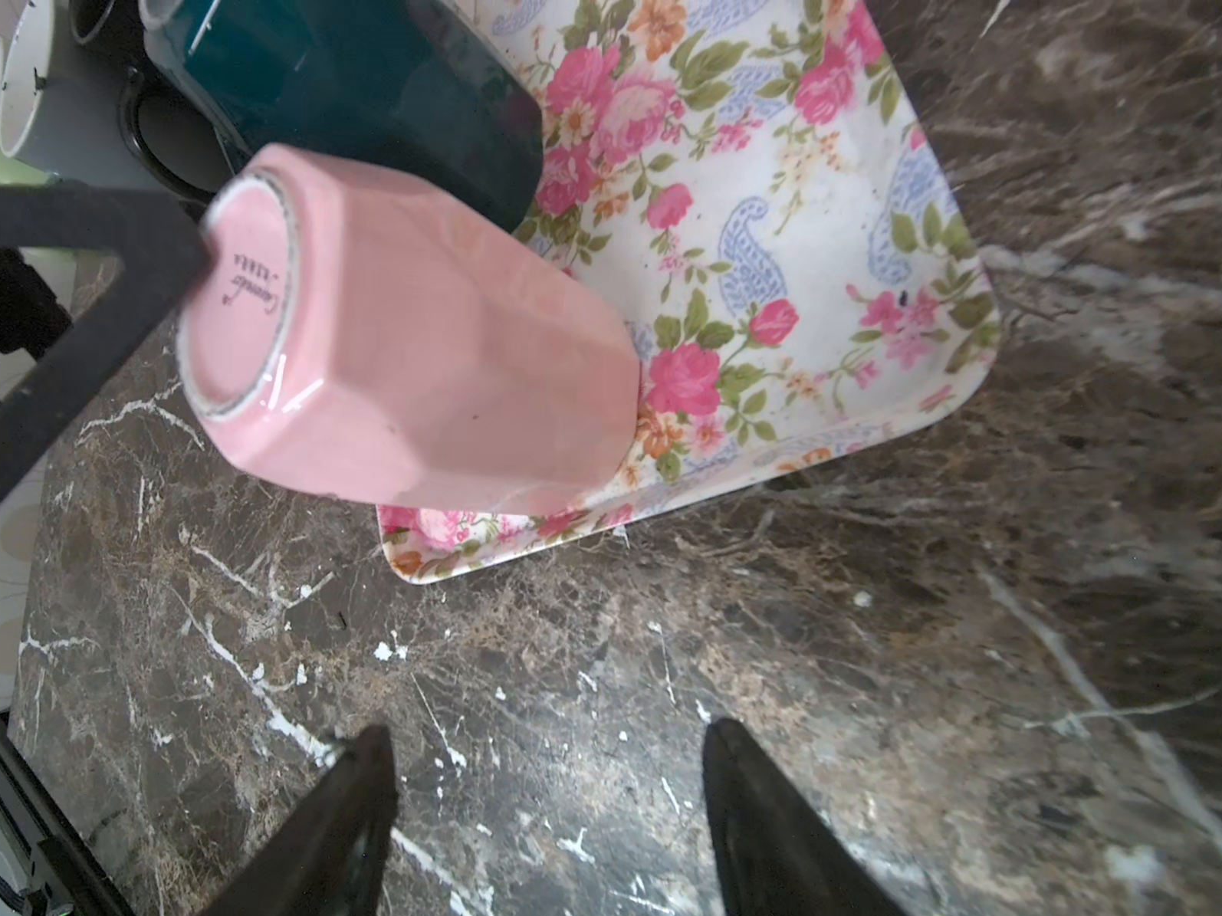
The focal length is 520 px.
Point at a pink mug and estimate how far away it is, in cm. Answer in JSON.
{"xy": [402, 366], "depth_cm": 10.6}
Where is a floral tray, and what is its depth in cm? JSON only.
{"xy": [744, 196], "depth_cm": 16.4}
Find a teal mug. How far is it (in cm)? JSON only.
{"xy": [371, 81], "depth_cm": 15.1}
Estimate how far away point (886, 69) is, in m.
0.13
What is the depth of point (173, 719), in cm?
33.0
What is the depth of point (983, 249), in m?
0.13
